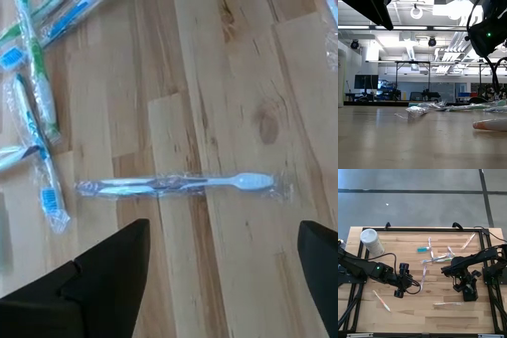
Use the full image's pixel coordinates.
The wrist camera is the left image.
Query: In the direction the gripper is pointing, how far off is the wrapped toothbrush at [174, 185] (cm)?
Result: Roughly 18.2 cm
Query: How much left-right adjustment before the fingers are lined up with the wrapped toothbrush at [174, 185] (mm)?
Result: Left by 31 mm
